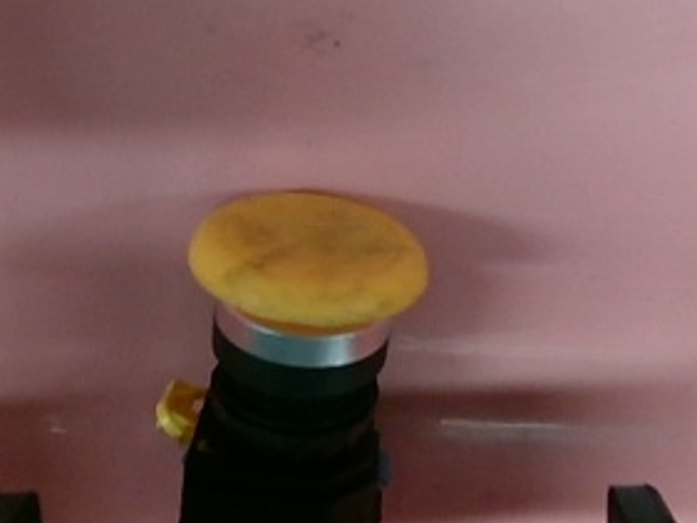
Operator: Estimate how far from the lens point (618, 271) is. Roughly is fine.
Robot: ~18 cm
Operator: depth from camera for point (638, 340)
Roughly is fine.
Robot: ~18 cm
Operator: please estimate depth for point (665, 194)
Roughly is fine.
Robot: ~17 cm
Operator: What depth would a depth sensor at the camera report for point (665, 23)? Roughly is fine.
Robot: ~16 cm
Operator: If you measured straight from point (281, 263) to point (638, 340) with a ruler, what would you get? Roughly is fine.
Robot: ~7 cm
